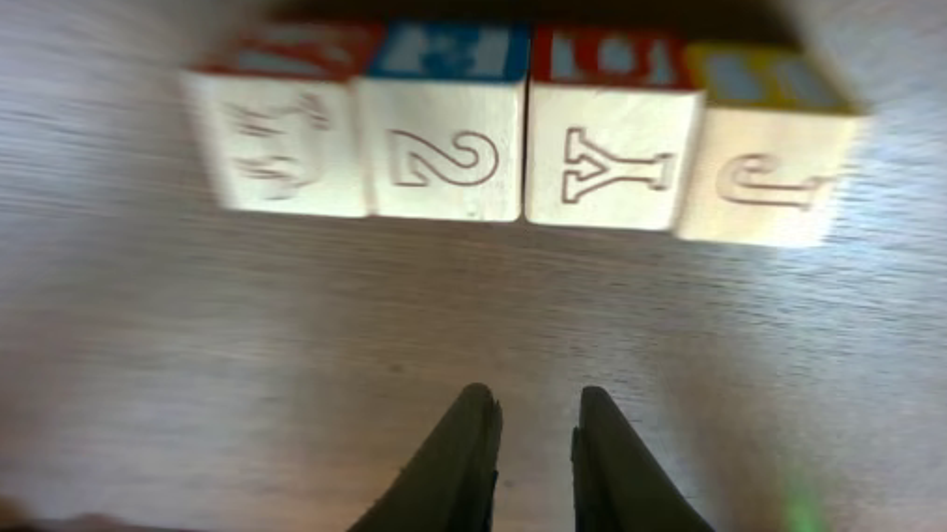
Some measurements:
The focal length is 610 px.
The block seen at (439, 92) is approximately 0.03 m in width.
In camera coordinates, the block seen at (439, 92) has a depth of 0.11 m.
